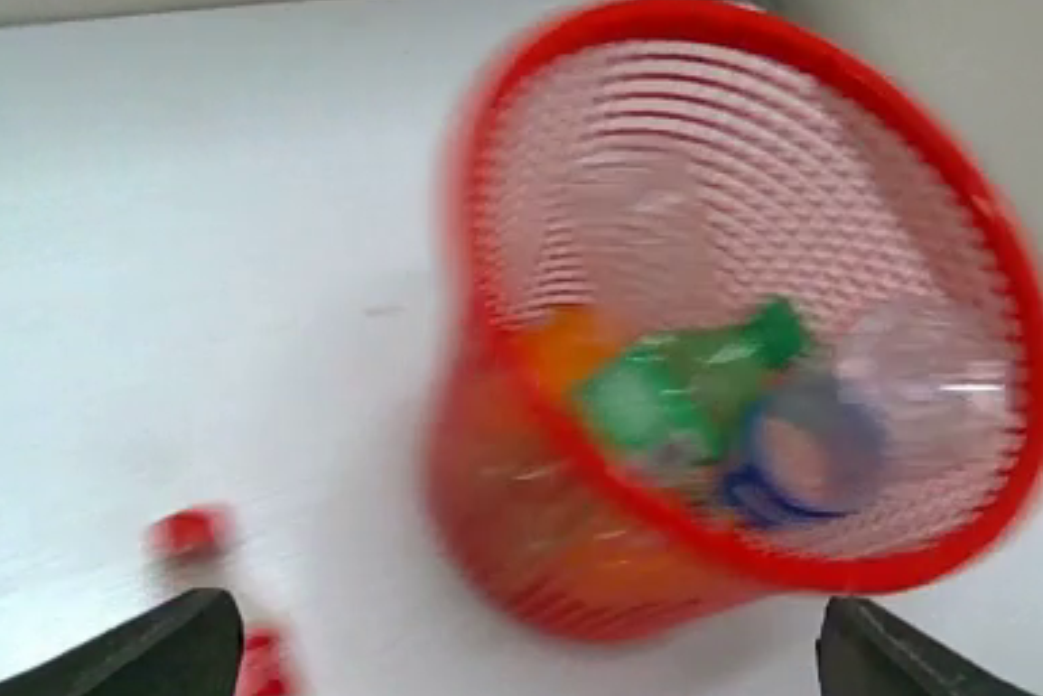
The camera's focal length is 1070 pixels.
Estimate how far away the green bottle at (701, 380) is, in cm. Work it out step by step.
Physical span ≈ 5.1 cm
Endpoints: (665, 335), (738, 426)
Span in the image = √((738 - 665)² + (426 - 335)²) = 117 px
Depth = focal length · physical span / span in the image = 1070 · 5.1 / 117 = 46.6 cm
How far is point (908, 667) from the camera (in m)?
0.112
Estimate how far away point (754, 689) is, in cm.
56.2
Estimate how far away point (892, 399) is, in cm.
44.8
